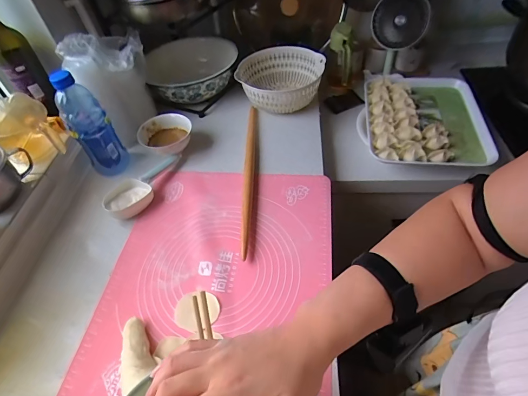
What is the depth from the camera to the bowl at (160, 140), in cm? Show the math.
Edge pixels: (136, 133), (191, 134)
Real span across the line of sight ≈ 13.4 cm
Apparent span = √((191 - 136)² + (134 - 133)²) = 55 px
Focal length ≈ 330 px
Depth = focal length · real span / apparent span = 330 · 13.4 / 55 = 80.4 cm
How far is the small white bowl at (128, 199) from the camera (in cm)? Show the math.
Edge pixels: (110, 214), (148, 184)
Real span across the line of sight ≈ 10.4 cm
Apparent span = √((148 - 110)² + (214 - 184)²) = 48 px
Depth = focal length · real span / apparent span = 330 · 10.4 / 48 = 71.5 cm
